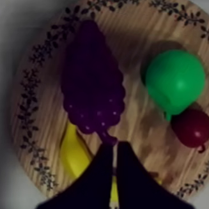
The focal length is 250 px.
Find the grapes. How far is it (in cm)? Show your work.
Position in the image: (93, 80)
Opposite edges: (93, 21), (93, 132)
Size in the image = 132 − 21 = 111 px
Real size ≈ 11.1 cm
Depth = focal length × real size ÷ size in the image = 250 × 11.1 ÷ 111 = 25.0 cm
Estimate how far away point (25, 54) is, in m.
0.243
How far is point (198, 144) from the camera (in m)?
0.290
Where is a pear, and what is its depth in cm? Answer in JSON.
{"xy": [174, 79], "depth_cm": 24.3}
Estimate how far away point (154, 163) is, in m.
0.318
